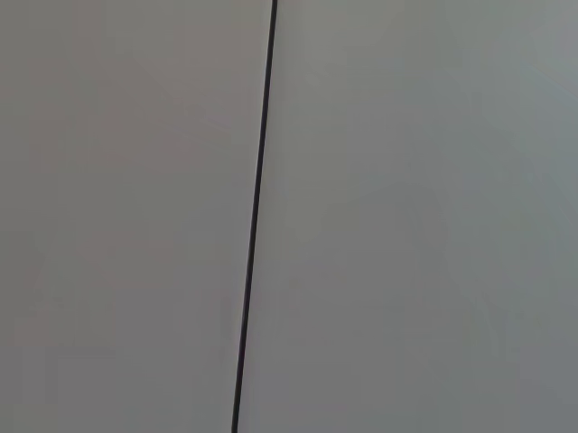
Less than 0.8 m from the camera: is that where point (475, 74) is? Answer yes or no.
Yes.
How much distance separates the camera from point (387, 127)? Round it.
0.38 m.
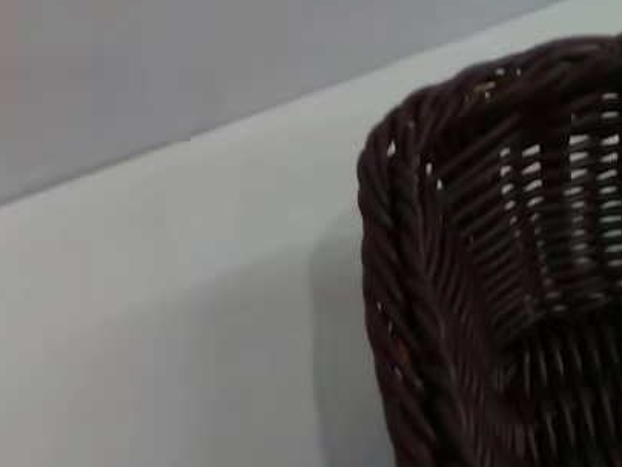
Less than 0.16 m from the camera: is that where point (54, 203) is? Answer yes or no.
No.
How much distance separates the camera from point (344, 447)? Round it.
0.32 m.
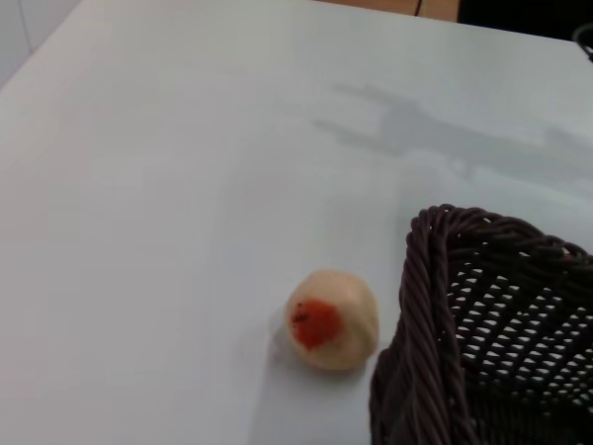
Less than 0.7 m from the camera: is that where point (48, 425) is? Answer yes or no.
Yes.
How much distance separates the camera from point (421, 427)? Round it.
0.24 m.
